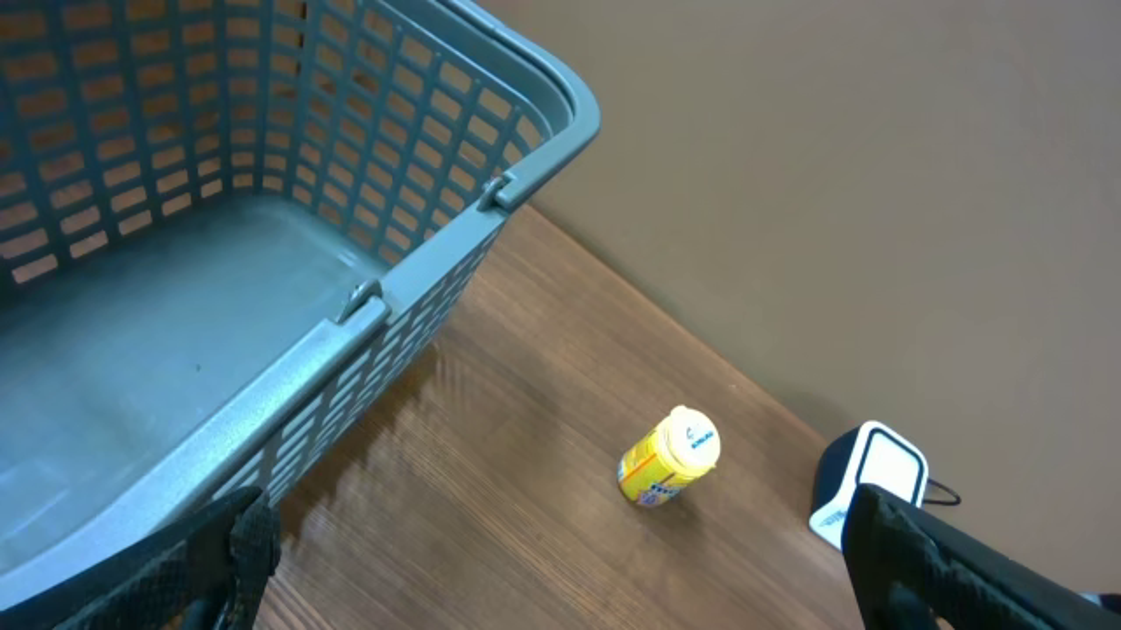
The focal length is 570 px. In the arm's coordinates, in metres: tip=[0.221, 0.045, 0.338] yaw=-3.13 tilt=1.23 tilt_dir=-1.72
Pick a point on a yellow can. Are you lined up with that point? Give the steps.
Yellow can: at (671, 457)
Going straight down, the gripper lands: below the picture
Offset right in the picture ≈ 0.223 m
Offset up in the picture ≈ 0.192 m
Picture right, in the arm's axes = (cos(yaw), sin(yaw)) = (cos(-3.13), sin(-3.13)) = (-1.000, -0.012)
Picture up, in the arm's axes = (-sin(yaw), cos(yaw)) = (0.012, -1.000)
Move = offset right * picture right + offset up * picture up = 0.223 * (-1.000, -0.012) + 0.192 * (0.012, -1.000) = (-0.221, -0.195) m
New position = tip + move = (0.221, 0.045) + (-0.221, -0.195) = (0.000, -0.150) m
Distance to move = sqrt((-0.221)^2 + (-0.195)^2) = 0.295 m
Lined up (within 0.02 m)? 0.295 >= 0.02, so no
